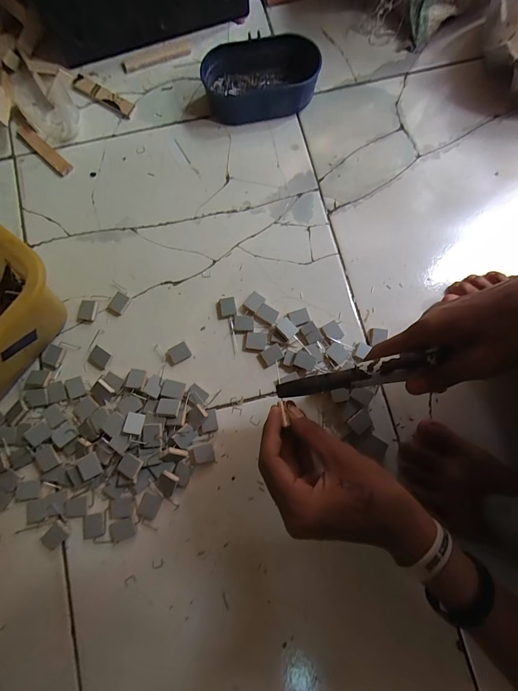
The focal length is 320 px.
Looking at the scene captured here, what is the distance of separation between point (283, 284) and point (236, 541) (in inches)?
12.15

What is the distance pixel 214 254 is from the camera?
16.66 inches

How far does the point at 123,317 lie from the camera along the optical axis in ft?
1.333

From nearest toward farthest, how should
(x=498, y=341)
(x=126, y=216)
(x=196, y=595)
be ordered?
1. (x=498, y=341)
2. (x=196, y=595)
3. (x=126, y=216)

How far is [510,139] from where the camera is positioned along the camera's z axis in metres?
0.451

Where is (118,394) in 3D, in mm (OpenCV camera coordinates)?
(-166, 58, 383)

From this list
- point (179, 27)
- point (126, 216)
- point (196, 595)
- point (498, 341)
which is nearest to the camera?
point (498, 341)

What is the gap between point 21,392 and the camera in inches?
15.15

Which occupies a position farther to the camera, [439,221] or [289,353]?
[439,221]

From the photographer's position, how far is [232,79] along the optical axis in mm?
457

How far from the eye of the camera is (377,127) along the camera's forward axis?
0.453 m

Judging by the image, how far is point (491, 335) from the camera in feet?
0.773

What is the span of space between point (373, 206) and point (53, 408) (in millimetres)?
481

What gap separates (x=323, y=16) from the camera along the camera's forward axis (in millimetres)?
477

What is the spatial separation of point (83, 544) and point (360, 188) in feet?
1.816

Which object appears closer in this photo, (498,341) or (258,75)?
(498,341)

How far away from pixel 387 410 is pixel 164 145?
46.0cm

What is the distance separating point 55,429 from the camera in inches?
14.73

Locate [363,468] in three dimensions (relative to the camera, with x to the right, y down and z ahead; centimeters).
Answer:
(8.1, 9.5, 25.1)

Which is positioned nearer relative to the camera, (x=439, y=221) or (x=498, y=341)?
(x=498, y=341)

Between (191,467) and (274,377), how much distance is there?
14.2 cm

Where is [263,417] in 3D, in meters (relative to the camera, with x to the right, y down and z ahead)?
(0.005, 0.086, 0.389)

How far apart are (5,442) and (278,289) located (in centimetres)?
36.9
